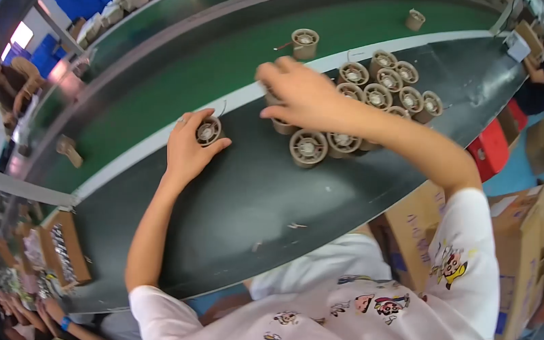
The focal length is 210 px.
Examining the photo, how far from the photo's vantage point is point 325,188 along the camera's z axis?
1.182 ft

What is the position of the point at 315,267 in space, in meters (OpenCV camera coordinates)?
(0.091, 0.207, 0.400)

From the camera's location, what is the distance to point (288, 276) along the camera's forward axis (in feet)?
1.336

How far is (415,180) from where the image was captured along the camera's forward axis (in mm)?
344

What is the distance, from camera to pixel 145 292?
0.243m

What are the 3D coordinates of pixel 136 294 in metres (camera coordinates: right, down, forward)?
(-0.218, 0.201, 0.238)

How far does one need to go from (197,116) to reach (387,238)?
618mm

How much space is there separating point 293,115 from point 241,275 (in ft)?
0.904

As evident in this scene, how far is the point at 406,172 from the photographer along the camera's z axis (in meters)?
0.347

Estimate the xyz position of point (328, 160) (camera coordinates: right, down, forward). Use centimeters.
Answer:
(10.2, -1.7, 37.0)

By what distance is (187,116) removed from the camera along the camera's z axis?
12.35 inches

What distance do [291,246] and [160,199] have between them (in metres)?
0.228

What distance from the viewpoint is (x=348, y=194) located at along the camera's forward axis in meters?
0.354

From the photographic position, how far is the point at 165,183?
0.297 meters

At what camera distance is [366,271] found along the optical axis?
362mm
